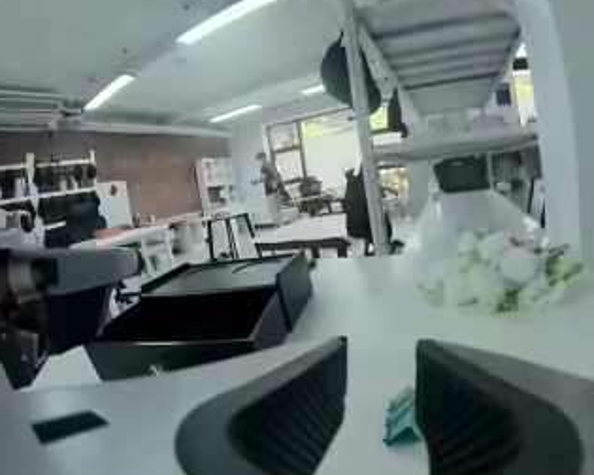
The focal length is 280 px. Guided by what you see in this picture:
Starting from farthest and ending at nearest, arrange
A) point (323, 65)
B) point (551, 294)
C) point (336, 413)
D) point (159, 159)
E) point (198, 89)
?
1. point (159, 159)
2. point (198, 89)
3. point (323, 65)
4. point (551, 294)
5. point (336, 413)

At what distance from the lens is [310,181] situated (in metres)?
4.634

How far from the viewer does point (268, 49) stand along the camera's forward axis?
11.422ft

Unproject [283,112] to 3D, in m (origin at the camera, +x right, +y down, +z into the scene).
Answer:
(-0.302, -2.103, 4.648)

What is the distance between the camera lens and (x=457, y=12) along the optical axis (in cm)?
62.6

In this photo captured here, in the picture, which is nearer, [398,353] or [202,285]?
[398,353]

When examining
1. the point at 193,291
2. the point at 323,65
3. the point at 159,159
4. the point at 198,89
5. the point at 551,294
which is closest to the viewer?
the point at 551,294

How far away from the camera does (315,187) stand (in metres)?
4.658

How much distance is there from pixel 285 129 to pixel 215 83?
54.20 inches

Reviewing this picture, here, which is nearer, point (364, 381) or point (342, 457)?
point (342, 457)

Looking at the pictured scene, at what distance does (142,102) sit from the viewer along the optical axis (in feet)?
15.190

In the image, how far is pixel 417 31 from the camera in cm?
77.3

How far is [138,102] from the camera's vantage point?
4625 mm

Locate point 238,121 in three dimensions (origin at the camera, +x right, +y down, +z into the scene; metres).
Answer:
(-1.147, -2.077, 5.112)

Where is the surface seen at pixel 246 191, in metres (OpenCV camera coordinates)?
(-0.947, -0.827, 5.326)

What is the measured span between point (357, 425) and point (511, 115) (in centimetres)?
567.0

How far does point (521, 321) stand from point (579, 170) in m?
0.282

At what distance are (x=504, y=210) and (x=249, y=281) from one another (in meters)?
1.529

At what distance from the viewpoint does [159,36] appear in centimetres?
283.5

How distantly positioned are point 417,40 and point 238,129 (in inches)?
185.95

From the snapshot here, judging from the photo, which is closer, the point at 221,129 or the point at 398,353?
the point at 398,353

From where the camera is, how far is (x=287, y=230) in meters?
1.939

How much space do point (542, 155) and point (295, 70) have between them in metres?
4.417
